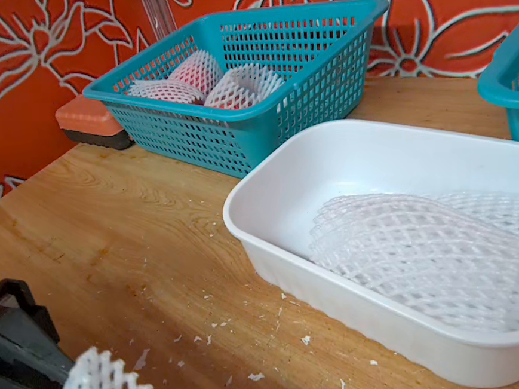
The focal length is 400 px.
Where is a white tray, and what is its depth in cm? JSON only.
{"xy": [346, 157], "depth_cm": 39.8}
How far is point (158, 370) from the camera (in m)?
0.322
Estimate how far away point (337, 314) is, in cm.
28.3
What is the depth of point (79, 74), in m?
0.771
